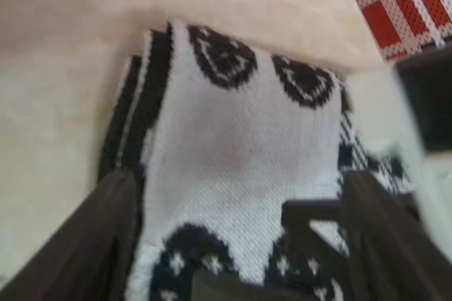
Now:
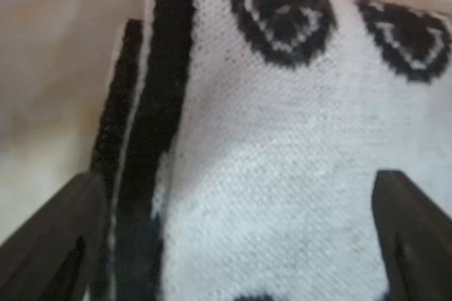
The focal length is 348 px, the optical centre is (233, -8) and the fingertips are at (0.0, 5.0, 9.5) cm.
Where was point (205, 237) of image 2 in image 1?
[169, 182]
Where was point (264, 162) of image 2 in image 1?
[207, 144]
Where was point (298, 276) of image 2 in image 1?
[224, 217]
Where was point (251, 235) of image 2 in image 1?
[196, 188]
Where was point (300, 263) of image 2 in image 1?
[226, 209]
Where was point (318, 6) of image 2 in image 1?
[247, 56]
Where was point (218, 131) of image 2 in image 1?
[180, 120]
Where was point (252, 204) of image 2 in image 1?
[199, 168]
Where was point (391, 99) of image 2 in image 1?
[288, 115]
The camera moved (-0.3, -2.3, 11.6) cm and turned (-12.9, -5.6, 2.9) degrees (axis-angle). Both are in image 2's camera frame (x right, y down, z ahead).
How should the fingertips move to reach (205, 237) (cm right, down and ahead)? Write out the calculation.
Match in image 1: (169, 182)
Lens distortion: small
Without the rotation = (169, 182) rotated by (12.9, 5.6, -2.9) degrees = (215, 90)
Disparity in y = 90 - 237 = -147 px
Pixels from centre = 90 - (-8) = 98 px
Depth = (focal length * move down - pixels from centre * move ahead) / disparity = (348 * (-2.3) - 98 * 11.6) / (-147) = (-800.4 - 1136.8) / (-147) = -1937.2 / (-147) = 13.2 cm
Right of the camera: about -1.1 cm
Down from the camera: about 8.7 cm
Offset = (right, down, depth) - fingertips = (-1.1, 8.7, 13.2) - (0.0, 5.0, 9.5) = (-1.1, 3.7, 3.7) cm
Between the fingers? no
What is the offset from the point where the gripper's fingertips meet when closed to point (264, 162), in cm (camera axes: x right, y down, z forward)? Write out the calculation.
Match in image 1: (207, 144)
Lens distortion: small
Without the rotation = (207, 144) rotated by (12.9, 5.6, -2.9) degrees = (247, 58)
Disparity in y = 58 - 162 = -104 px
Pixels from centre = 58 - (-8) = 66 px
Depth = (focal length * move down - pixels from centre * move ahead) / disparity = (348 * (-2.3) - 66 * 11.6) / (-104) = (-800.4 - 765.6) / (-104) = -1566 / (-104) = 15.1 cm
Right of the camera: about 1.3 cm
Down from the camera: about 6.9 cm
Offset = (right, down, depth) - fingertips = (1.3, 6.9, 15.1) - (0.0, 5.0, 9.5) = (1.3, 1.9, 5.6) cm
Between the fingers? no
